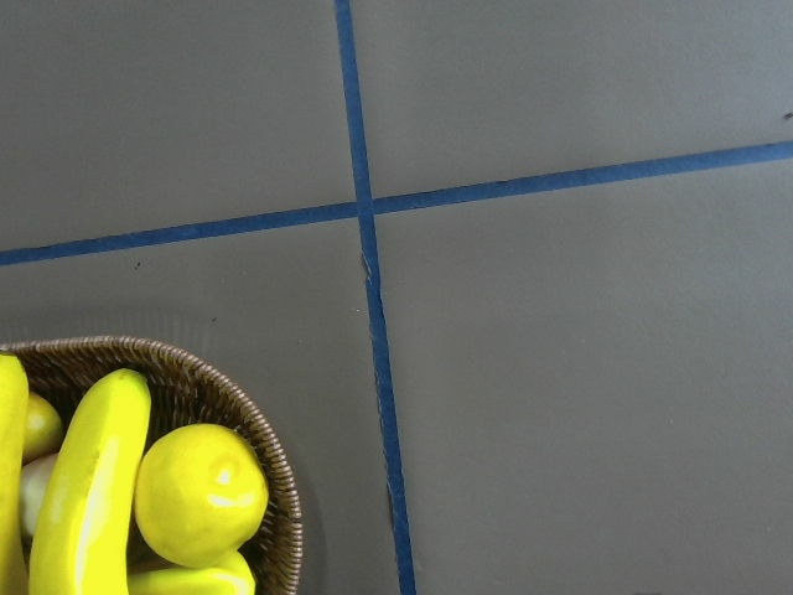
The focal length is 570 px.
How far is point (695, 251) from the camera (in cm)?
34.5
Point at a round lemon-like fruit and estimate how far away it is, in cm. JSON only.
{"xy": [200, 493], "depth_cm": 30.4}
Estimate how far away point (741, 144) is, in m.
0.34
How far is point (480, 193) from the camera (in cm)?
36.0
